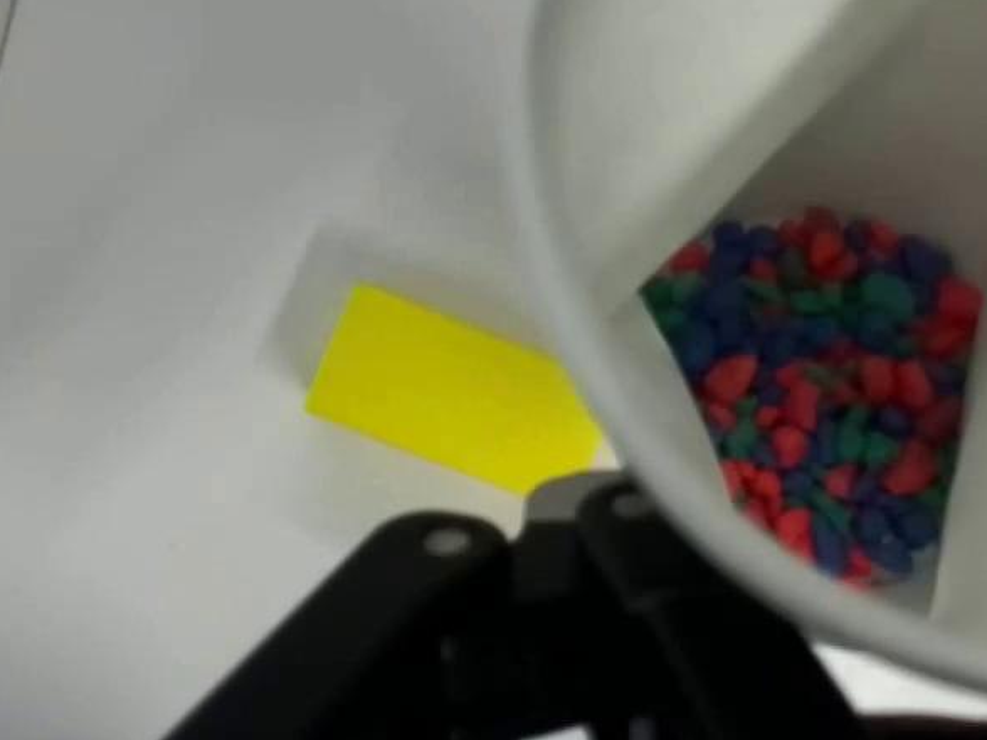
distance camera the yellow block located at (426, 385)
about 24.9 centimetres
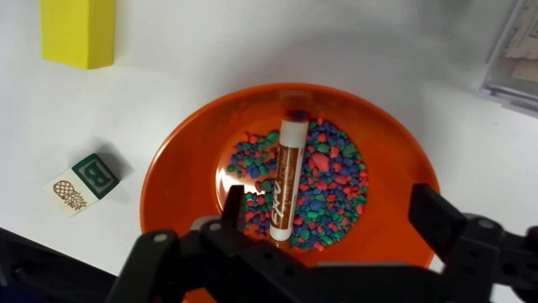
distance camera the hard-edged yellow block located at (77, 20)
about 17.8 centimetres
